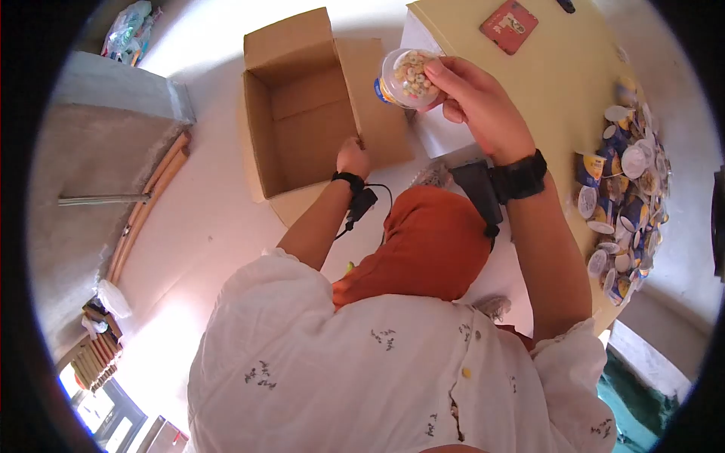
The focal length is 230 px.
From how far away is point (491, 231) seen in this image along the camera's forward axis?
0.251 metres

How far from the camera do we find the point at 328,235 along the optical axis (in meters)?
0.382

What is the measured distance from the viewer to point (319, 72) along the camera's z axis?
1.509 feet

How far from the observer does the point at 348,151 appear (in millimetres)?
467

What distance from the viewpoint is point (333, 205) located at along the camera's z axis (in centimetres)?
39.7

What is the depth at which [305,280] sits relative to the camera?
0.235 metres

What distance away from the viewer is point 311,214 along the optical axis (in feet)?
1.247

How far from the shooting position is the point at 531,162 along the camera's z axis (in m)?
0.175

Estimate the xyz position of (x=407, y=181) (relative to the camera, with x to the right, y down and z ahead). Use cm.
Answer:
(9.5, -14.1, 73.3)

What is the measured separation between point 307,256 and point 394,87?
0.822 ft

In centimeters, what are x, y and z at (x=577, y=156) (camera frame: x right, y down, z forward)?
(38.0, -13.1, 30.5)

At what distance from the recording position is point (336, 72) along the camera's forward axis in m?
0.475

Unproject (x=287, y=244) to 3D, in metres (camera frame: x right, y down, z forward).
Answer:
(-0.133, 0.029, 0.325)

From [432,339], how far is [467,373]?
56 mm

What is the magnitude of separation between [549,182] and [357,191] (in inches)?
12.78
